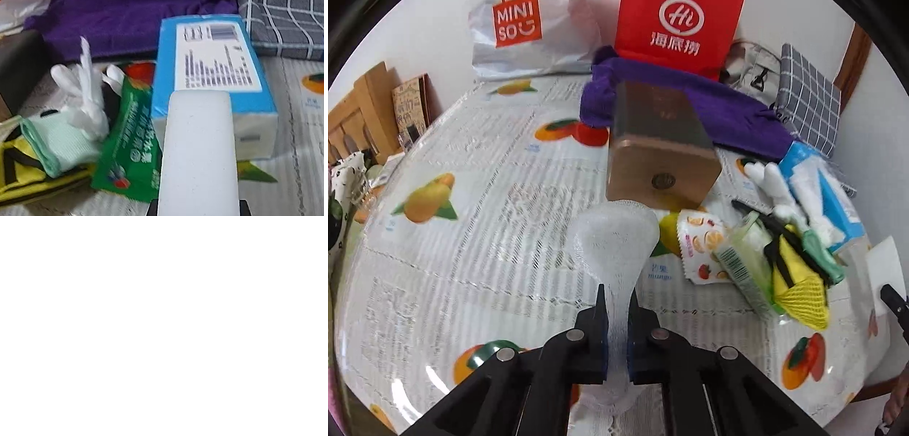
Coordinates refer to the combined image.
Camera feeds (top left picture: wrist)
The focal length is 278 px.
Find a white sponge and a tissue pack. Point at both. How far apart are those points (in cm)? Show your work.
White sponge: pixel (197, 182), depth ≈ 9.6 cm
Tissue pack: pixel (216, 65), depth ≈ 21.7 cm
Difference in the image plane ≈ 7.4 cm
Depth difference = 21.7 − 9.6 = 12.1 cm
Distance = √(difference in the image plane² + depth difference²) = √(7.4² + 12.1²) = 14.2 cm
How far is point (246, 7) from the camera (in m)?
0.344
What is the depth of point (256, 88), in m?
0.198
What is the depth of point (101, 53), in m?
0.322
